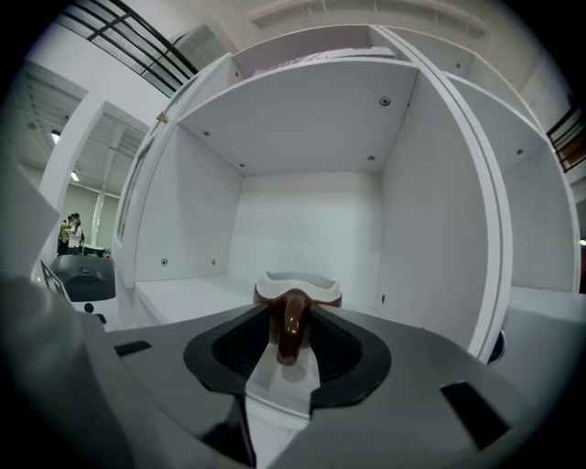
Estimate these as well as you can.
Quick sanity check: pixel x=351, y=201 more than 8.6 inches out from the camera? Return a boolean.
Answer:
True
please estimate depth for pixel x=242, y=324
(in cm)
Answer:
7 centimetres
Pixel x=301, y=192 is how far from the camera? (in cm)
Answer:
35 centimetres
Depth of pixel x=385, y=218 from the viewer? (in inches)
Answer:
10 inches
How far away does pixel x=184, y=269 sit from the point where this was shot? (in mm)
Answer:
258 millimetres
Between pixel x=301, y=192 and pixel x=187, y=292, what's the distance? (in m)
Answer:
0.33 metres
